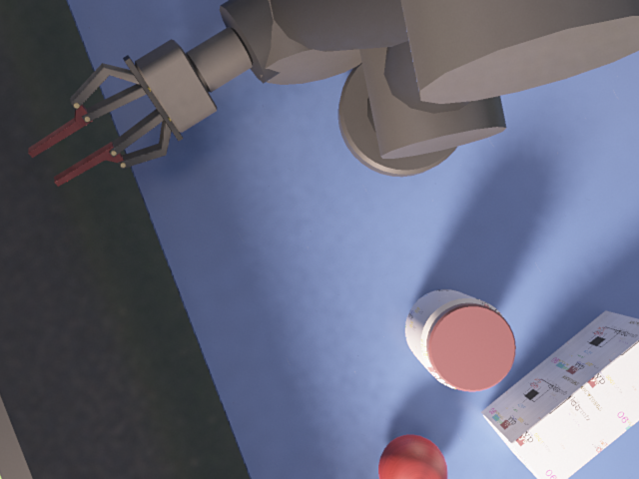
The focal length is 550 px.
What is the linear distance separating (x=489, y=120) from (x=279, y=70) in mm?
211

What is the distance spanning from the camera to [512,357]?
1.704 feet

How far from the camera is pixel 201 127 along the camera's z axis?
62.1 centimetres

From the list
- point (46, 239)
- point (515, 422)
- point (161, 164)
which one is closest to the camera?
point (46, 239)

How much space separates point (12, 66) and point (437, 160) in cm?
47.4

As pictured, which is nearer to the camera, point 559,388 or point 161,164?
point 559,388

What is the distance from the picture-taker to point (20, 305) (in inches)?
17.40

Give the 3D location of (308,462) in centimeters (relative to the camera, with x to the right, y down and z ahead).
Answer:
(-1.3, 25.3, 62.8)

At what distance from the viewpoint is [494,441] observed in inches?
24.89

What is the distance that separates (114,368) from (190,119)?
0.268m

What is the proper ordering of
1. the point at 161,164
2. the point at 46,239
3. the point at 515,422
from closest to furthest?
the point at 46,239 → the point at 515,422 → the point at 161,164

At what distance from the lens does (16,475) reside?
37.7 centimetres

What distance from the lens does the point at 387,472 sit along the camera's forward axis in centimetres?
57.6

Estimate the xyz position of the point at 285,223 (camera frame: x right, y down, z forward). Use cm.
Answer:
(-3.9, -1.9, 62.4)

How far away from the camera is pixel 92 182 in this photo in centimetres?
71.2

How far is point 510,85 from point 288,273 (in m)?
0.388

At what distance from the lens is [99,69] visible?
1.626ft

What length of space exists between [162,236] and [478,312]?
1.146ft

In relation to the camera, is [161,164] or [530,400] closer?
[530,400]

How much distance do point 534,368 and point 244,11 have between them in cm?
48.9

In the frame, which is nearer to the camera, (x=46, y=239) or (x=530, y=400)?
(x=46, y=239)

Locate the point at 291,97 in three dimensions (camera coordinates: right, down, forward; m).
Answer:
(-0.032, -0.160, 0.623)

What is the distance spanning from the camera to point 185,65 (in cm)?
50.3
